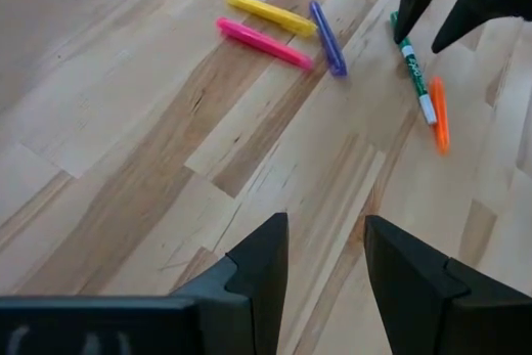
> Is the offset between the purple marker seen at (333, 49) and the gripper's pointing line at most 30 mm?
no
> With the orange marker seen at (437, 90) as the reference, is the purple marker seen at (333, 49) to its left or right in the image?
left
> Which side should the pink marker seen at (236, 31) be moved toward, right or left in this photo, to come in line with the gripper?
right
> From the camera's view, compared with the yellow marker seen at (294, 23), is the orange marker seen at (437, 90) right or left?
right
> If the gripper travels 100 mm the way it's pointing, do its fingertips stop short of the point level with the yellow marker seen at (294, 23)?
yes
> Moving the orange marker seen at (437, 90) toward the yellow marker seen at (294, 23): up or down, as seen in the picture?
up
